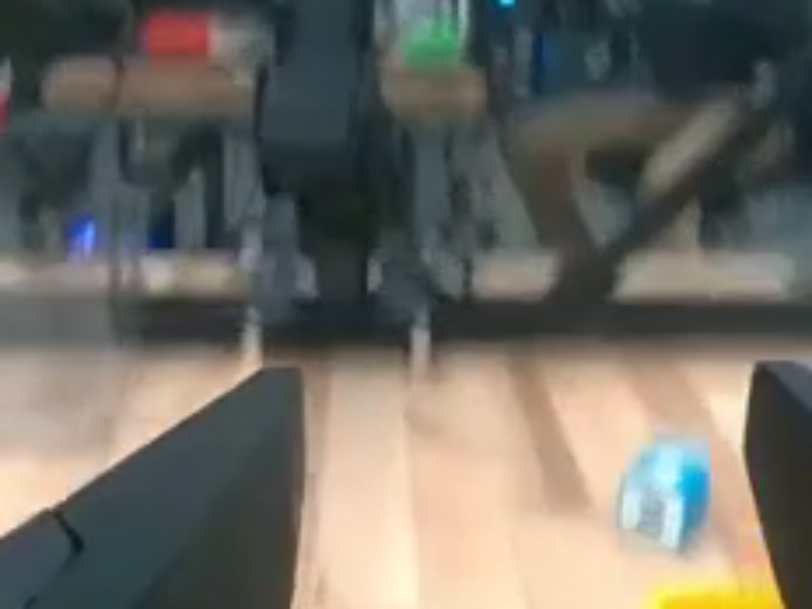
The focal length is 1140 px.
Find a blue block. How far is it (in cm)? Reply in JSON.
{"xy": [666, 481], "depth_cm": 51.4}
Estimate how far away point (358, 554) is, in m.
0.507
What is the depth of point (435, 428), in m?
0.636
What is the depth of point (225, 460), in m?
0.082
